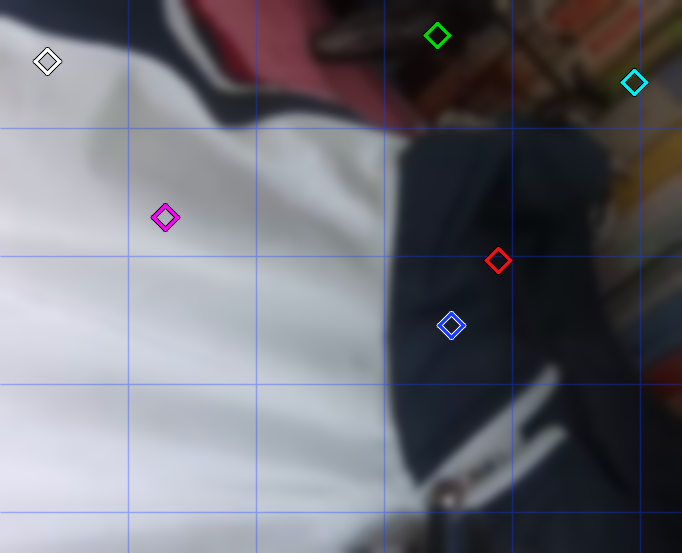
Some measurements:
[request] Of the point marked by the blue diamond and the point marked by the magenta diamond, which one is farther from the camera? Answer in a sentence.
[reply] Of the point marked by the magenta diamond and the point marked by the blue diamond, the more remote from the camera is the point marked by the blue diamond.
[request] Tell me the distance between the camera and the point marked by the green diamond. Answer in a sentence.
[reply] From the viewpoint of this photo, the point marked by the green diamond is 30.2 cm away.
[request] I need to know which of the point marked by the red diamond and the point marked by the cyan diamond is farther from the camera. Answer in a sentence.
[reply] Of the point marked by the red diamond and the point marked by the cyan diamond, the one with the larger depth is the point marked by the cyan diamond.
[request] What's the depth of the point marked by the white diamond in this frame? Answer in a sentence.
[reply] The point marked by the white diamond has a depth from the camera of 13.8 cm.
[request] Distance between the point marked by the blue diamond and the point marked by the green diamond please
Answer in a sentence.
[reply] The point marked by the green diamond lies at a distance from the point marked by the blue diamond of about 18.4 cm.
